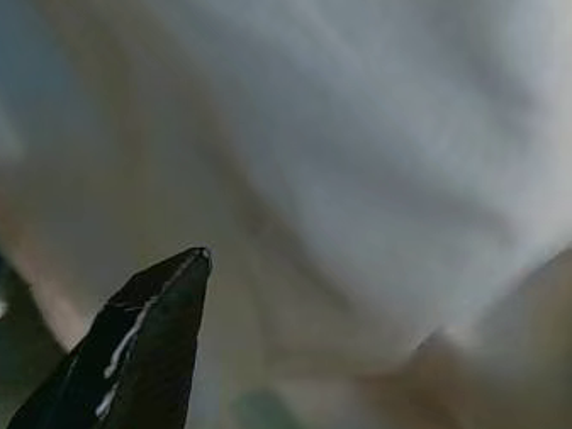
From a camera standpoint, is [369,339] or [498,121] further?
[369,339]

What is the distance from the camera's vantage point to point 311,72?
8.6cm

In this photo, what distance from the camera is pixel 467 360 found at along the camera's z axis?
10.2cm

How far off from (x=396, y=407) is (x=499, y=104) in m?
0.055

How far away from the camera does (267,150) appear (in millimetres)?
95

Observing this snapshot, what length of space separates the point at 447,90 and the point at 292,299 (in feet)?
0.140

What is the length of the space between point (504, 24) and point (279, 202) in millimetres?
39

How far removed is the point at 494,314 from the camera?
9.9cm

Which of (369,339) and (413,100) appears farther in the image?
(369,339)

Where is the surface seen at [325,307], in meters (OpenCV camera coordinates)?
(0.006, 0.014, 0.106)

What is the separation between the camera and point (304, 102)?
8.8 cm

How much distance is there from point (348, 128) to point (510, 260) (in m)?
0.030

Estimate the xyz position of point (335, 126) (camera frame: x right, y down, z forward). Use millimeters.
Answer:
(6, -11, 88)

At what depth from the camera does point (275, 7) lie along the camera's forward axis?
0.084 m

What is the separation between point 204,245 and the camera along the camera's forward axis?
0.402 ft

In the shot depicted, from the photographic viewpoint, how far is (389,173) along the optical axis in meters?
0.090

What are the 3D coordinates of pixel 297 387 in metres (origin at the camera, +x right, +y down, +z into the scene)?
(0.002, 0.030, 0.124)

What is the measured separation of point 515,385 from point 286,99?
0.176 feet

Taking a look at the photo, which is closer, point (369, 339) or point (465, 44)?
point (465, 44)

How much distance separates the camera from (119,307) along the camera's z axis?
9.1cm

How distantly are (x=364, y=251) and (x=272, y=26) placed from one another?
0.109ft
